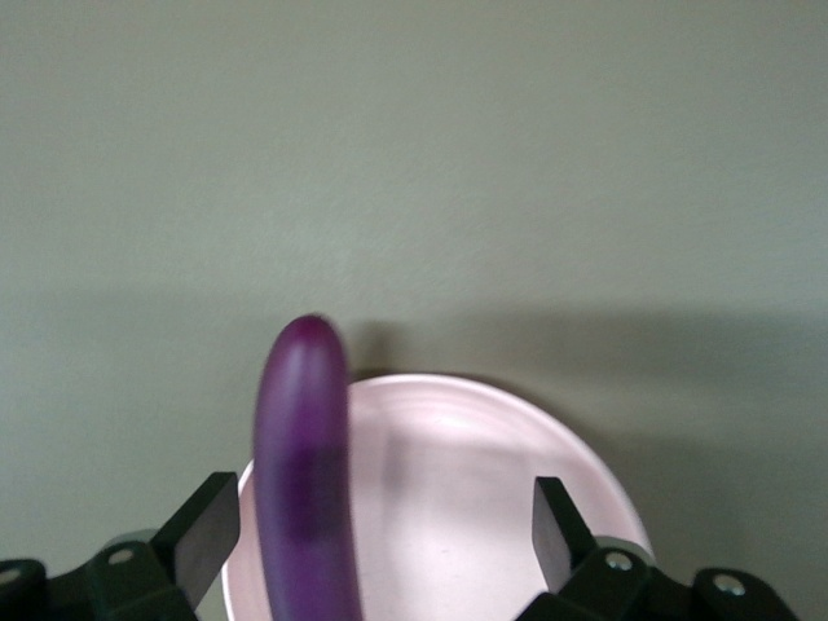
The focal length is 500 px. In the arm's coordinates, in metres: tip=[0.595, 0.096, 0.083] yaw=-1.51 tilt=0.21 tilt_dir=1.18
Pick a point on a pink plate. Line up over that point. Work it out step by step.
Pink plate: pixel (453, 479)
Where the gripper would land: (427, 444)
Gap right in the picture ≈ 0.012 m
Gap up in the picture ≈ -0.017 m
Picture right, in the arm's axes = (cos(yaw), sin(yaw)) = (cos(-1.51), sin(-1.51)) = (0.061, -0.998)
Picture up, in the arm's axes = (-sin(yaw), cos(yaw)) = (0.998, 0.061)
Move = gap right * picture right + gap up * picture up = 0.012 * (0.061, -0.998) + (-0.017) * (0.998, 0.061) = (-0.016, -0.013) m
Target = tip + move = (0.595, 0.096) + (-0.016, -0.013) = (0.579, 0.083) m
Distance to move = sqrt((-0.016)^2 + (-0.013)^2) = 0.021 m
Lined up before the move (within 0.02 m)? 0.021 >= 0.02, so no
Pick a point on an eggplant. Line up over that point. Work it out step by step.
Eggplant: pixel (307, 466)
Where the gripper would land: (427, 444)
Gap right in the picture ≈ -0.036 m
Gap up in the picture ≈ 0.006 m, ignoring height (the point only appears below the landing spot because of the viewpoint)
Picture right, in the arm's axes = (cos(yaw), sin(yaw)) = (cos(-1.51), sin(-1.51)) = (0.061, -0.998)
Picture up, in the arm's axes = (-sin(yaw), cos(yaw)) = (0.998, 0.061)
Move = gap right * picture right + gap up * picture up = -0.036 * (0.061, -0.998) + 0.006 * (0.998, 0.061) = (0.004, 0.036) m
Target = tip + move = (0.595, 0.096) + (0.004, 0.036) = (0.599, 0.132) m
Distance to move = sqrt(0.004^2 + 0.036^2) = 0.036 m
Lined up before the move (within 0.02 m)? 0.036 >= 0.02, so no
